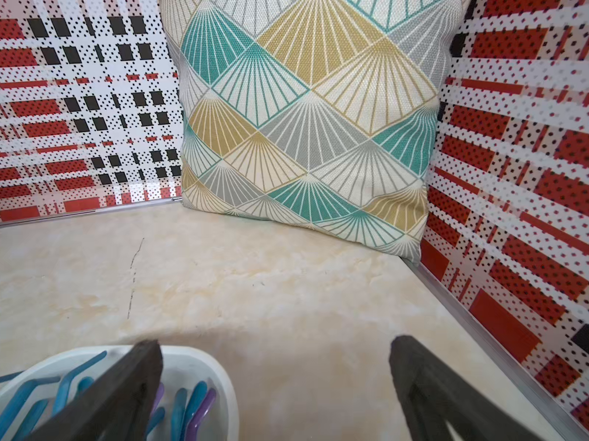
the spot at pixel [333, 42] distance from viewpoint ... 9.2 inches
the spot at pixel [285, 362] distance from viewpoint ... 9.3 inches
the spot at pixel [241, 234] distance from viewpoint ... 15.4 inches
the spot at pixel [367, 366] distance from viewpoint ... 9.3 inches
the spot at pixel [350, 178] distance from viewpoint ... 11.3 inches
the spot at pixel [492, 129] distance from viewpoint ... 11.3 inches
